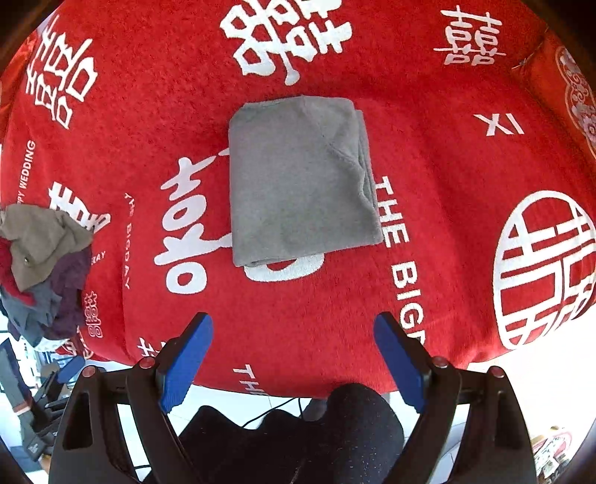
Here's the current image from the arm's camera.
- When you look at this picture and think about how far things are from the camera, which would you say is nearer, the spot at (236, 342) or the spot at (402, 311)?
- the spot at (402, 311)
- Relative to the camera, is the spot at (152, 337) farther off than the spot at (136, 89)?
- yes
- Say the depth of the spot at (449, 144).
- 27.5 cm
- Quick one: depth of the spot at (328, 170)?
- 27.7 cm
- Tell me the distance from the viewpoint to the spot at (356, 133).
- 27.4 cm
- Using depth, how far is the spot at (236, 342) from the spot at (356, 133)?
- 36.7 cm
